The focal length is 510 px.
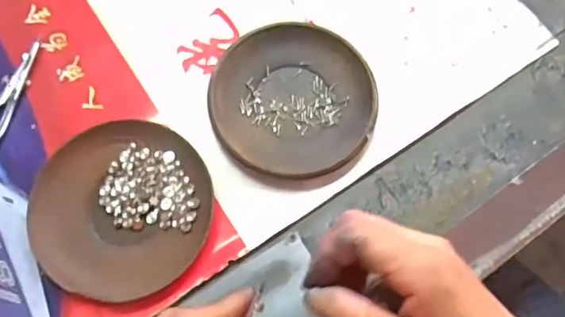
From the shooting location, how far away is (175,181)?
0.34 metres

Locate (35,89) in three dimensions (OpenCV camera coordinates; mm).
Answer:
(-177, -49, 364)

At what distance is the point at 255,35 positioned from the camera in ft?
1.19

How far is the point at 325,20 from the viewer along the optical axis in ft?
1.27

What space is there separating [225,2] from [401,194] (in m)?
0.20

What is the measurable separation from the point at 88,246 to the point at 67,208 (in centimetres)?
3.0

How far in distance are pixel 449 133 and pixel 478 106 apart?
32 mm

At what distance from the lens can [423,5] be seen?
1.298 ft

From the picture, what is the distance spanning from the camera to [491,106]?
36.8 centimetres

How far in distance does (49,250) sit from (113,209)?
4.5cm

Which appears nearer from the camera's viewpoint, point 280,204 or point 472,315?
point 472,315

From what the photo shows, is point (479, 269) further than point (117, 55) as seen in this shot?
No

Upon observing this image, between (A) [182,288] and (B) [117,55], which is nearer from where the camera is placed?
(A) [182,288]

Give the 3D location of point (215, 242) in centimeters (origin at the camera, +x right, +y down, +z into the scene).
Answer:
(-4.4, 5.5, 33.1)

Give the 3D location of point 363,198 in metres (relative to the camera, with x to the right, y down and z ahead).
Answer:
(0.056, 0.028, 0.350)

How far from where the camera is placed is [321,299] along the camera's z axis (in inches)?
9.85

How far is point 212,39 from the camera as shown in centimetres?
38.0

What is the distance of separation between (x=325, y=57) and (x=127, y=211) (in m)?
0.17

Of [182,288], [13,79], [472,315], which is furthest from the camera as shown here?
[13,79]

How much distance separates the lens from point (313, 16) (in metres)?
0.39

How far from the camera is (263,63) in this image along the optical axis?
366 mm

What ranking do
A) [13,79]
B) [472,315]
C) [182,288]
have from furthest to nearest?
[13,79]
[182,288]
[472,315]

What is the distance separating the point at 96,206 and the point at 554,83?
0.34 metres
